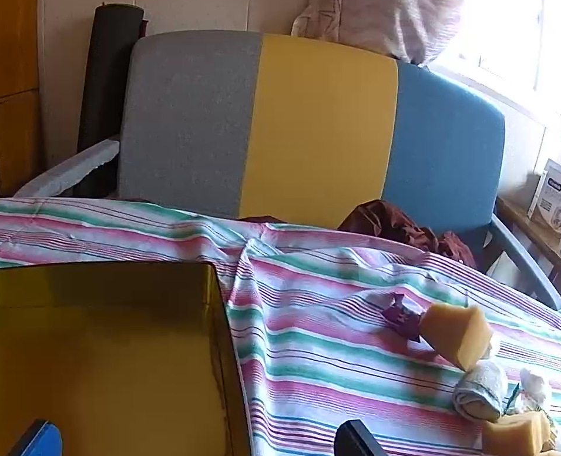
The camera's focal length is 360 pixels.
1. Which sits further from the lens, pixel [15, 52] or pixel [409, 363]?
pixel [15, 52]
2. Pixel [360, 397] or pixel [262, 422]: which one is nearer the camera?
pixel [262, 422]
3. Can you tell me whether pixel [273, 407] or pixel [75, 46] is closer to the camera?
pixel [273, 407]
4. Tell me the distance from the viewpoint to pixel [488, 335]. In cm, please.
31.6
5. Determine the distance from pixel [360, 397] to pixel [262, 422]. In cm, please.
10.1
